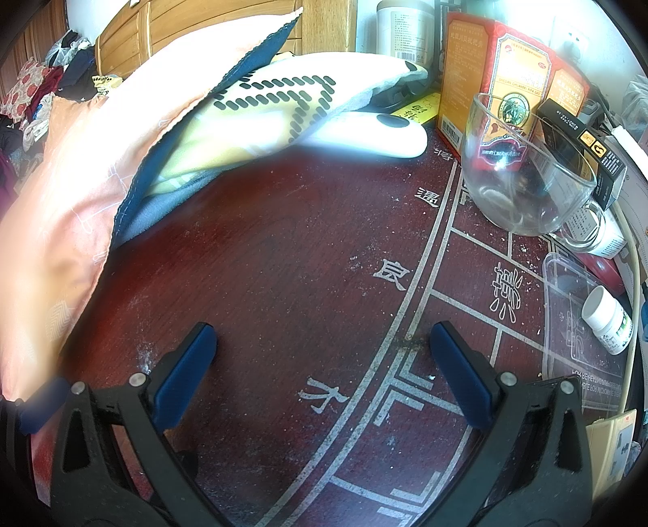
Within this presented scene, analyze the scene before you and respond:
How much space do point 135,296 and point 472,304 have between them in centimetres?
24.6

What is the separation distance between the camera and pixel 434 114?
0.29 m

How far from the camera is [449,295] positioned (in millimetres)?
156

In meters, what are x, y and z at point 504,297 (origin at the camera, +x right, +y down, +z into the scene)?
(0.140, 0.027, 0.155)

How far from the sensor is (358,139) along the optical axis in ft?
0.75

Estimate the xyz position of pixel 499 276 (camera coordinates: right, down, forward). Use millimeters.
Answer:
(142, 12, 165)

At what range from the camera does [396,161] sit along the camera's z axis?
0.24 metres

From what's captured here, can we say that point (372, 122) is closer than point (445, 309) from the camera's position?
No

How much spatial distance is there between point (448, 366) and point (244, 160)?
0.697ft

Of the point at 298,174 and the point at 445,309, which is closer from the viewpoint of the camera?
the point at 445,309

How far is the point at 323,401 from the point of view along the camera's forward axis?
11.9cm

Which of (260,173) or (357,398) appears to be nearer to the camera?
(357,398)

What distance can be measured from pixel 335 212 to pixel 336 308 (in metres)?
0.08

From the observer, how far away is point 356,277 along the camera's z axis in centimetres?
16.3

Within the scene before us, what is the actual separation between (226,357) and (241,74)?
0.22m

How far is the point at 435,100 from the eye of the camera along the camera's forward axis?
0.31 meters

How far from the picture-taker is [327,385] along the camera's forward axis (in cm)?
12.4

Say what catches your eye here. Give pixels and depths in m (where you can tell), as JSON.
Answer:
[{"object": "dark red tabletop", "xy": [292, 260], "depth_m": 0.169}, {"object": "glass bowl", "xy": [527, 183]}]
